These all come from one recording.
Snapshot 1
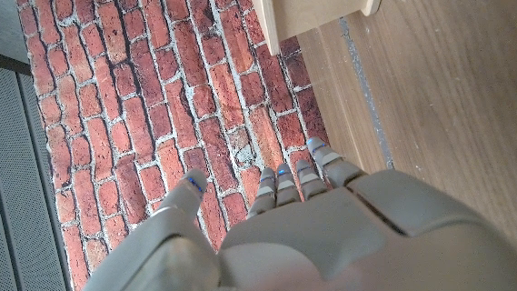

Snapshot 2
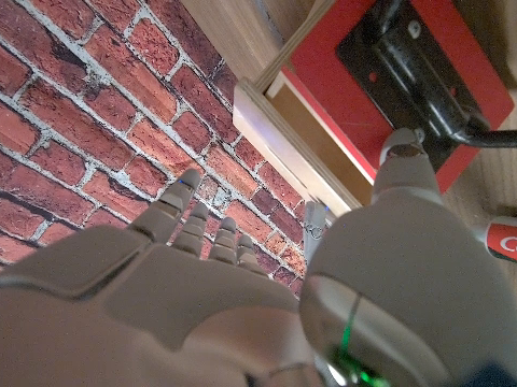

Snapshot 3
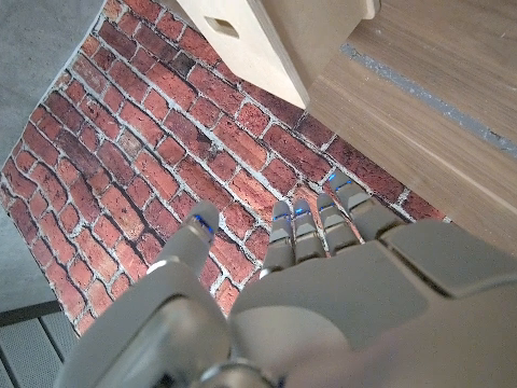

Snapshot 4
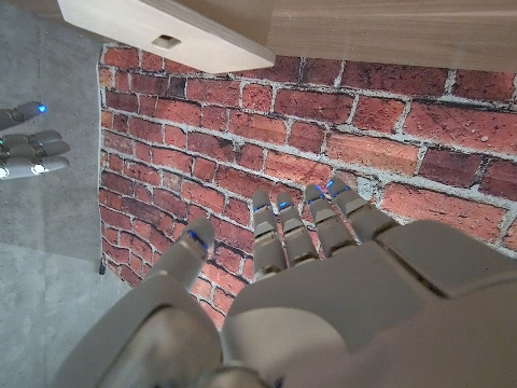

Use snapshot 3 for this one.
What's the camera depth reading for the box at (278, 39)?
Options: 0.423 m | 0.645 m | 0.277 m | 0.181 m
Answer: 0.181 m
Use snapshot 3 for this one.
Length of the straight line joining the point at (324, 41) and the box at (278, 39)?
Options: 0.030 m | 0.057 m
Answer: 0.057 m
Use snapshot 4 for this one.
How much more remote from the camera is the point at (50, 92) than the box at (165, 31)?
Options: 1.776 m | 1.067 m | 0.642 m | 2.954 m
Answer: 0.642 m
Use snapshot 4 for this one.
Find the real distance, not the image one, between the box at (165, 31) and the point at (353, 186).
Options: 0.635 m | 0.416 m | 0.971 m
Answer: 0.416 m
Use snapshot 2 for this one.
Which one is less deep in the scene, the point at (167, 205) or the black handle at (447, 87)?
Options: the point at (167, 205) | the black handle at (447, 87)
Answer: the point at (167, 205)
